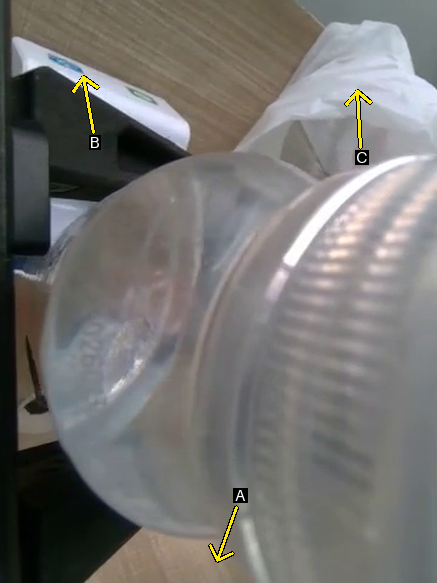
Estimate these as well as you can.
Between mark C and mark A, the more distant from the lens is mark A.
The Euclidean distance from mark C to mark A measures 44.1 centimeters.
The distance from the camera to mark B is 20.1 centimeters.
